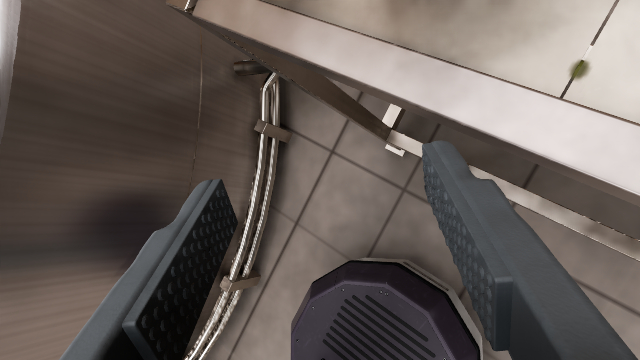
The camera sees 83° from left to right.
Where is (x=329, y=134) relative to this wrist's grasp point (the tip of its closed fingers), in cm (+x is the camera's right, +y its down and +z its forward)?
(3.4, -16.9, 119.2)

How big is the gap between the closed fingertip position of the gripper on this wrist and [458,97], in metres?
0.165

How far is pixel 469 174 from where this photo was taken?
107 millimetres

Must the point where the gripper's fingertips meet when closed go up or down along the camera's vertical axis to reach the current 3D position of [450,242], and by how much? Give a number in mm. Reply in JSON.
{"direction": "down", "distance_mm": 18}

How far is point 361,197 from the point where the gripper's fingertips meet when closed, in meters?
1.120

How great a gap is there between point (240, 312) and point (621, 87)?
4.732 feet

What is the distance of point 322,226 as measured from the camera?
1314 mm

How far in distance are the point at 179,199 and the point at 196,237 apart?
0.992 m

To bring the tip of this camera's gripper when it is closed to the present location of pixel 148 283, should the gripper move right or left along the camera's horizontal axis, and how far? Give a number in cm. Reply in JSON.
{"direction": "left", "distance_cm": 4.5}

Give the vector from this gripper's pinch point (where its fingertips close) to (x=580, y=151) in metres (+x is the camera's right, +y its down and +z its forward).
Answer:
(0.162, -0.018, 0.080)

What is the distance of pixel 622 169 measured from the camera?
0.216m

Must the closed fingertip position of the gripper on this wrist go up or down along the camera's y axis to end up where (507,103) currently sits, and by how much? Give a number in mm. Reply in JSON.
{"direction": "up", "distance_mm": 53}

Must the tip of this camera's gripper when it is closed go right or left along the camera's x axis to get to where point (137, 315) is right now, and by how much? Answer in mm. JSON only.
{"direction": "left", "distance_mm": 43}

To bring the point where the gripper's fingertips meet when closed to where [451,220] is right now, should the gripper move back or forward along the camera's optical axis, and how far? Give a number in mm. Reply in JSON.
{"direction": "back", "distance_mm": 48}

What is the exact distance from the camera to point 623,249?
0.777 m

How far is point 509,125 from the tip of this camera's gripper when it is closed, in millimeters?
166

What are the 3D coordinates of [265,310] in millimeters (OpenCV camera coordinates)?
(-210, 502, 1390)

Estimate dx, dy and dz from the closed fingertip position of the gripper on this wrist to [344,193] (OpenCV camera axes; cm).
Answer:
(8.6, 4.8, 114.1)

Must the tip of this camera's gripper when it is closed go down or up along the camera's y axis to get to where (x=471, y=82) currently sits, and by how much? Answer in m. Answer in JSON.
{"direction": "up", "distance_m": 0.070}

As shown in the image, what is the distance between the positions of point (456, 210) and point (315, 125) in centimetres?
129.5
